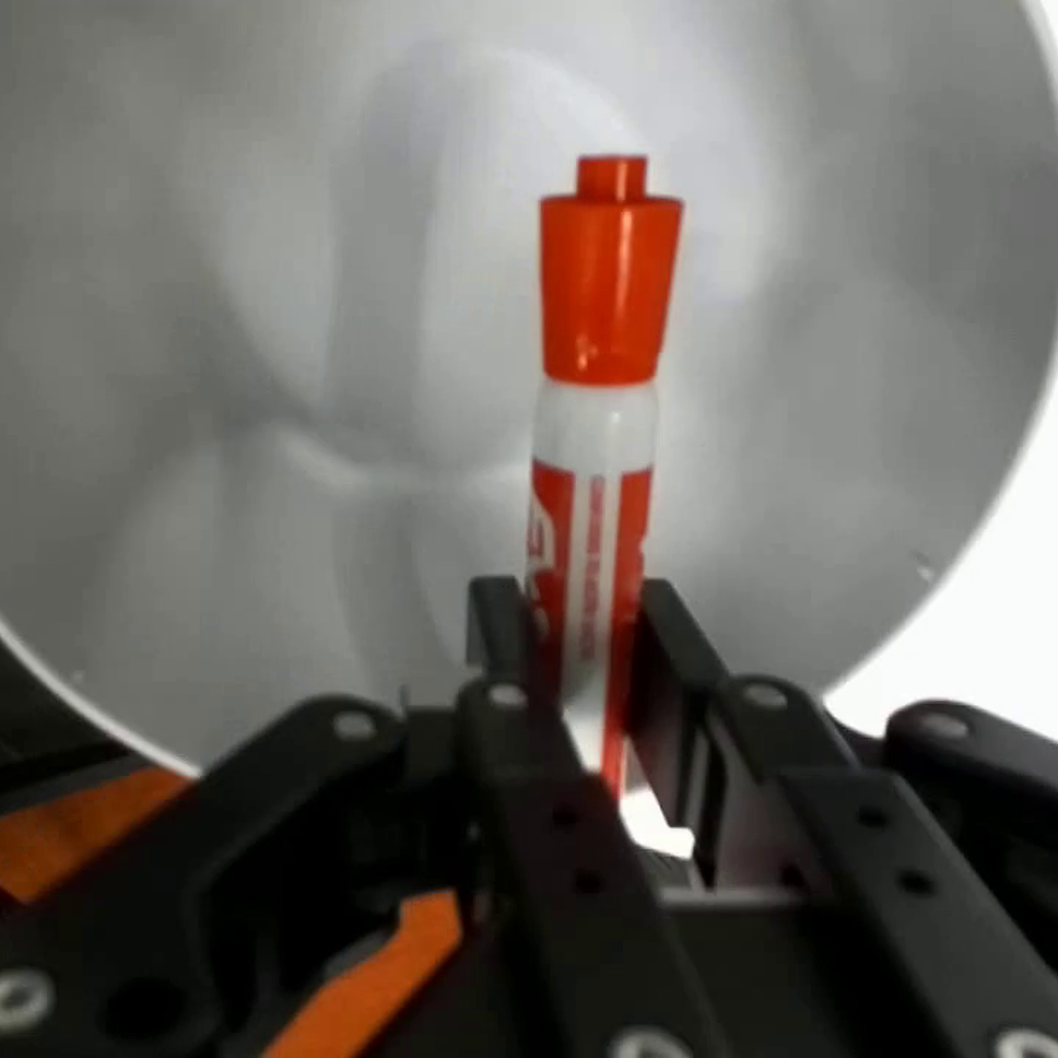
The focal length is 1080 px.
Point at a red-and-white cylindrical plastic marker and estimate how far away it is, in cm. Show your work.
Location: (609, 229)
Endpoints: (534, 466), (649, 478)
Size in pixels = √((649 − 534)² + (478 − 466)²) = 116 px
True size ≈ 1.5 cm
Depth = focal length × true size / size in pixels = 1080 × 1.5 / 116 = 14.0 cm
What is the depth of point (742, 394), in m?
0.211
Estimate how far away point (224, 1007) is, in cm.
9.4
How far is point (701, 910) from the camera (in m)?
0.095
